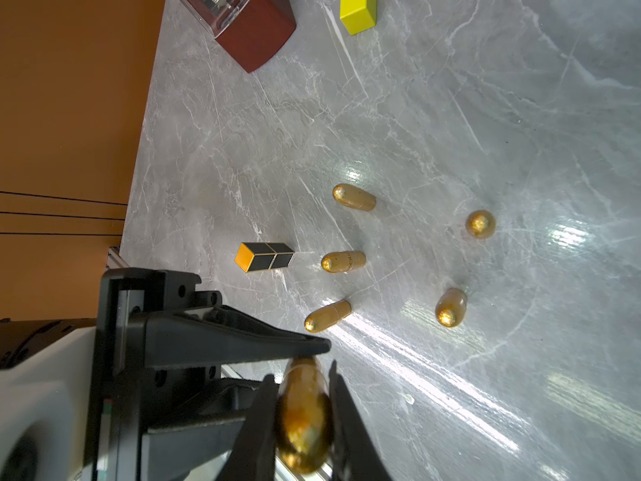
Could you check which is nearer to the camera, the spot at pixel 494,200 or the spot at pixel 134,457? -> spot at pixel 134,457
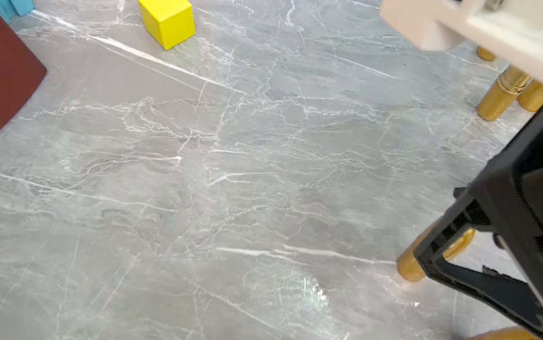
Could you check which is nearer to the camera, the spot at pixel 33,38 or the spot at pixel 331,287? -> spot at pixel 331,287
